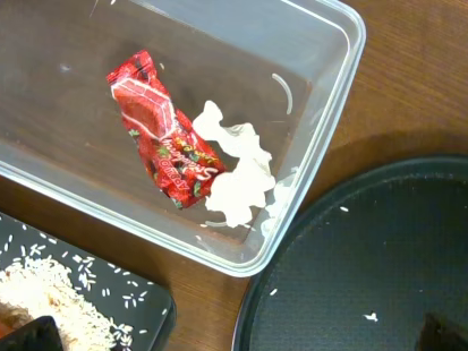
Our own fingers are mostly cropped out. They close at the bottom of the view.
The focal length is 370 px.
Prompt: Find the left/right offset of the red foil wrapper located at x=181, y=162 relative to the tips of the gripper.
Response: 51 mm left.

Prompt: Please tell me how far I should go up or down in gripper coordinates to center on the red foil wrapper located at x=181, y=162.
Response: 33 mm down.

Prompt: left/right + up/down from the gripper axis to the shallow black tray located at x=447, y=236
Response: 182 mm right, 96 mm down.

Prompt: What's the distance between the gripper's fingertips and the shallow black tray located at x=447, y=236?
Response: 294 mm.

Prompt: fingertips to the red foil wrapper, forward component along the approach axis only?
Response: 225 mm.

